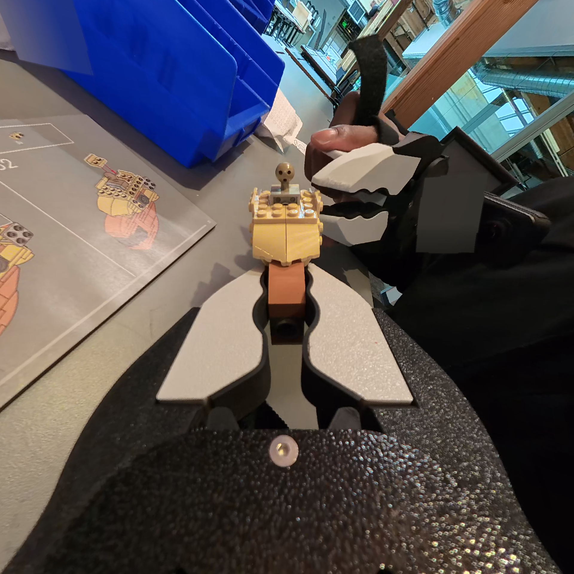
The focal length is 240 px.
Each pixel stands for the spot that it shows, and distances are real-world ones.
- range the spot at column 548, row 411 to the spot at column 287, row 295: 22.6 centimetres
- range the spot at column 304, row 192 to the spot at column 117, row 350: 13.1 centimetres
- range the spot at column 335, row 24 to the spot at column 573, row 15: 388.7 centimetres
- extra depth of the spot at column 313, row 22 over the spot at column 548, row 411: 444.5 centimetres
- the spot at column 335, row 24 minus the spot at column 117, row 350 depth: 460.9 centimetres
